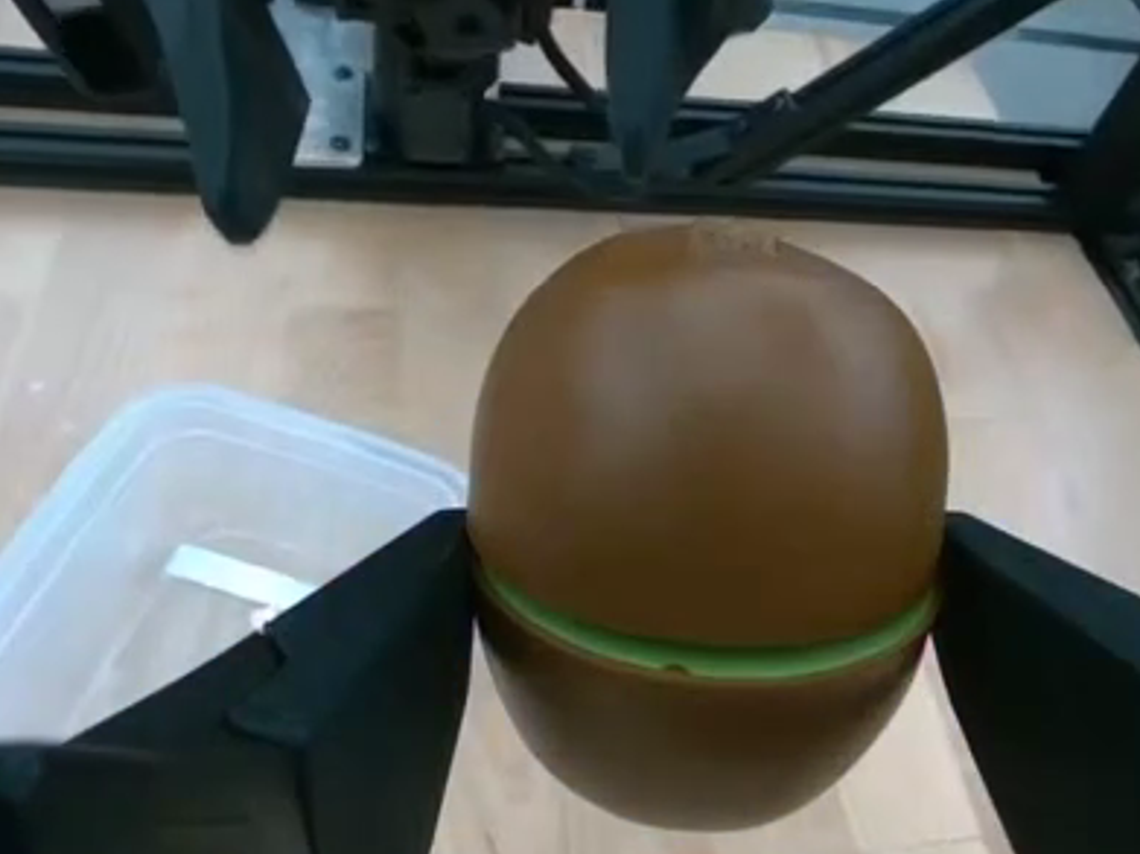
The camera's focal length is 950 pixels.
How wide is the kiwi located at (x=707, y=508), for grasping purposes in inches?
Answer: 1.8
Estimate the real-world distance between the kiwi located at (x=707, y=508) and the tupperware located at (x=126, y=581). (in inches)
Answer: 11.3
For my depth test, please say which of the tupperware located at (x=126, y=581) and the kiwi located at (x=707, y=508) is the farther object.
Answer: tupperware
